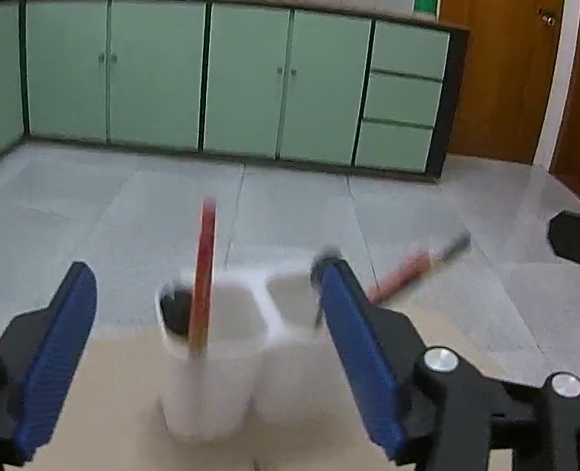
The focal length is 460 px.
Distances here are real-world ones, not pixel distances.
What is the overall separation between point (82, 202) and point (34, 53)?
88.4 cm

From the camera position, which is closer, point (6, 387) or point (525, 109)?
point (6, 387)

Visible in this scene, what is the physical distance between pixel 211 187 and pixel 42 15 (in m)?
1.164

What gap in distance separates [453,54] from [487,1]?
754 mm

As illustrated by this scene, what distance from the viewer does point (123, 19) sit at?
177.2 cm

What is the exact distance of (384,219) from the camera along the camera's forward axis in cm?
183.0

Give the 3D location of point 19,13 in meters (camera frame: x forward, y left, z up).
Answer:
(1.699, 1.262, 1.027)

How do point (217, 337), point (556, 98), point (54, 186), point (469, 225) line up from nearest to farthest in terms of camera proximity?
point (217, 337)
point (54, 186)
point (469, 225)
point (556, 98)

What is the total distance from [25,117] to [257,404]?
220.2 centimetres

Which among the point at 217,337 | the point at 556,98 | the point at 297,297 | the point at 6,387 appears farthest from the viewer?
the point at 556,98

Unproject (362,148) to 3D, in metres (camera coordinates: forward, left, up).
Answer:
(2.109, -0.344, 0.398)

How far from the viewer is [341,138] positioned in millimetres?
2084

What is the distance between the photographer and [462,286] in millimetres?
1483

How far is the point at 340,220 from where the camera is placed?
1.777 meters

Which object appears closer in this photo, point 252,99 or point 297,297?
point 297,297

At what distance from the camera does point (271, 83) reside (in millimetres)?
1948

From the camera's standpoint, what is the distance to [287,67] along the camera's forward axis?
75.21 inches

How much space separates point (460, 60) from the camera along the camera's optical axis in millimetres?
1893

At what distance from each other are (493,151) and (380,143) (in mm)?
1095

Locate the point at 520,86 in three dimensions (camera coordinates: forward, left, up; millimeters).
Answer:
(2509, -1479, 850)

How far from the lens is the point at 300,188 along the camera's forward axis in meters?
1.999

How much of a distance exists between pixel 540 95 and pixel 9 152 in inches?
122.21
